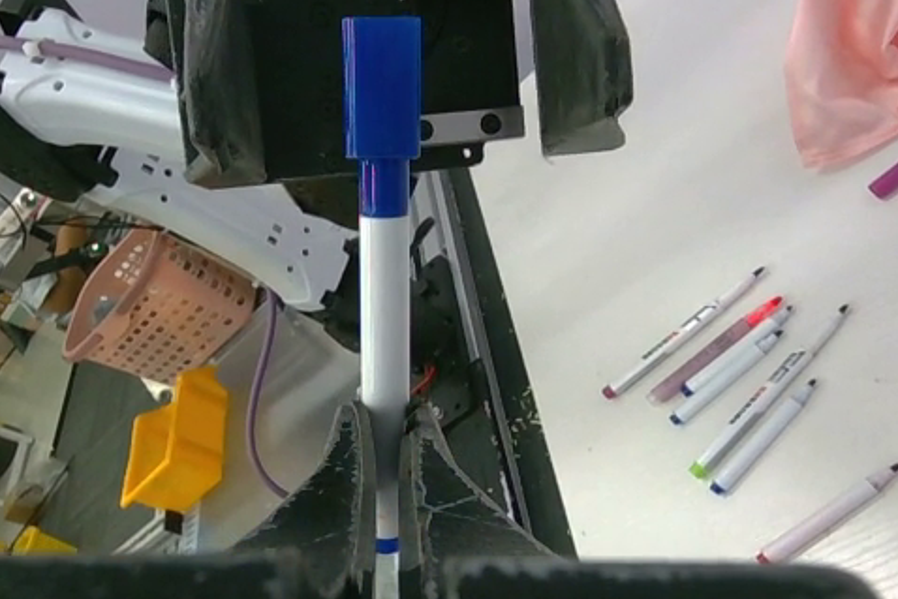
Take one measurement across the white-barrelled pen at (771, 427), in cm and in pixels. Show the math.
Real span ≈ 8.7 cm
Endpoints: (714, 492), (814, 380)
Span in the image = √((814 − 714)² + (492 − 380)²) = 150 px
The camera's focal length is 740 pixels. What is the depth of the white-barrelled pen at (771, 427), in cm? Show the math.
Depth = focal length × real span ÷ span in the image = 740 × 8.7 ÷ 150 = 42.9 cm
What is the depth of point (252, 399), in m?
0.874
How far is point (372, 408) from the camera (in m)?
0.136
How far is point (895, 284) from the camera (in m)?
0.413
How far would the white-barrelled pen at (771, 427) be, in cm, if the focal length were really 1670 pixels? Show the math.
Depth = focal length × real span ÷ span in the image = 1670 × 8.7 ÷ 150 = 96.9 cm
